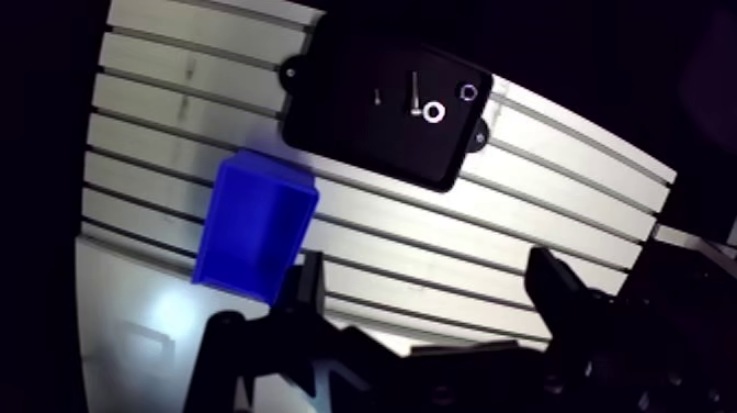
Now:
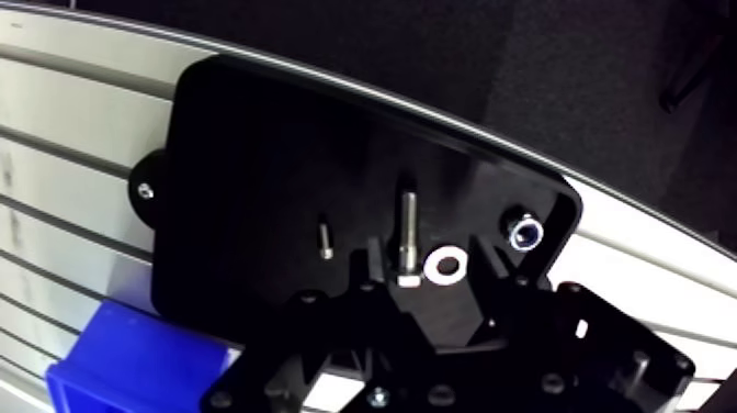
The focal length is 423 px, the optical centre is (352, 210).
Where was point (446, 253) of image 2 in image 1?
[432, 104]
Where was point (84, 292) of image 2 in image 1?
[225, 147]
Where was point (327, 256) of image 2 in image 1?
[377, 102]
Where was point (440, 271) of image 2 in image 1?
[430, 115]
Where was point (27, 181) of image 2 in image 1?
[205, 76]
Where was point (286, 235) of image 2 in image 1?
[358, 95]
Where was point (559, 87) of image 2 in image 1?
hidden
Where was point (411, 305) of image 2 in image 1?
[418, 136]
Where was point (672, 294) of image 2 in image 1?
[571, 146]
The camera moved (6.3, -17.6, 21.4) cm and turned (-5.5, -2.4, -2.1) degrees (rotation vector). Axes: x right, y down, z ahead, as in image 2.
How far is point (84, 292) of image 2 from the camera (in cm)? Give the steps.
In image 1: (225, 147)
Lens distortion: too large to triangulate
Estimated depth ≈ 24.3 cm
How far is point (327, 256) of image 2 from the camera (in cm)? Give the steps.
In image 1: (377, 102)
Lens distortion: small
Without the rotation = (377, 102) rotated by (5.5, 2.4, 2.1) degrees = (401, 58)
Parallax in y = 58 - 256 = -198 px
Pixels from centre = 58 - 210 = -152 px
Depth = (focal length · move down - pixels from centre · move ahead) / parallax = (423 · (-17.6) - (-152) · 21.4) / (-198) = (-7444.8 - (-3252.8)) / (-198) = -4192 / (-198) = 21.2 cm
